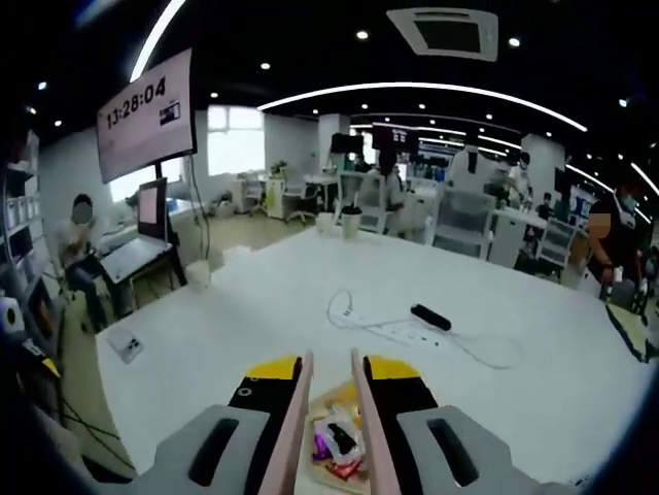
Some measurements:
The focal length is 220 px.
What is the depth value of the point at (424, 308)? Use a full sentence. The range from the camera to the point at (424, 308) is 0.51 metres.
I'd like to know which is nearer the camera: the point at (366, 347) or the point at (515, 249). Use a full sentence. When the point at (366, 347) and the point at (515, 249) are compared by distance to the camera, the closer is the point at (366, 347).
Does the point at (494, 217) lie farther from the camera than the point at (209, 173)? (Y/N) N
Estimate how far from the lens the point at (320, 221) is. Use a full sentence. Measured from the camera, the point at (320, 221) is 1.03 metres away.
